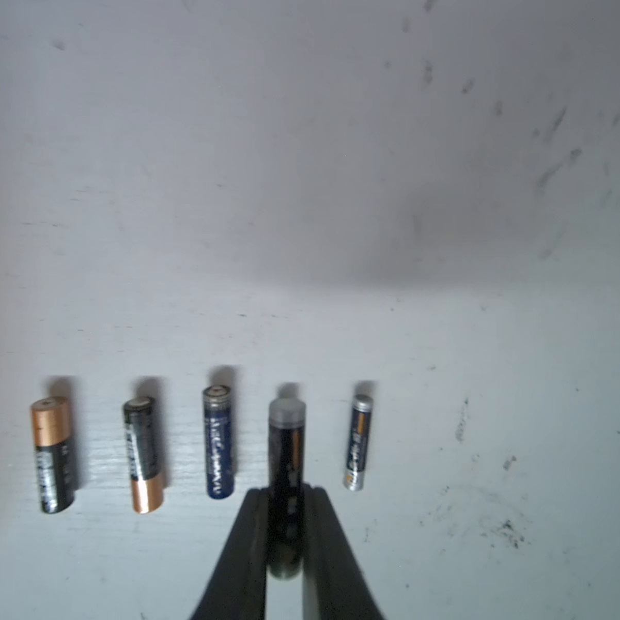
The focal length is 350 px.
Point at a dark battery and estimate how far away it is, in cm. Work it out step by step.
Pixel: (285, 445)
Edges: (285, 578), (287, 397)
Apparent size = √((287 − 285)² + (578 − 397)²) = 181 px
Actual size ≈ 4.4 cm
Depth = focal length × actual size ÷ apparent size = 350 × 4.4 ÷ 181 = 8.5 cm
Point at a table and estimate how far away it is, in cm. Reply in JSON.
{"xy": [482, 322], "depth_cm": 16.2}
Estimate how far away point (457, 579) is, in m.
0.185
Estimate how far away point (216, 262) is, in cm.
15.3
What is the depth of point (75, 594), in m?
0.179
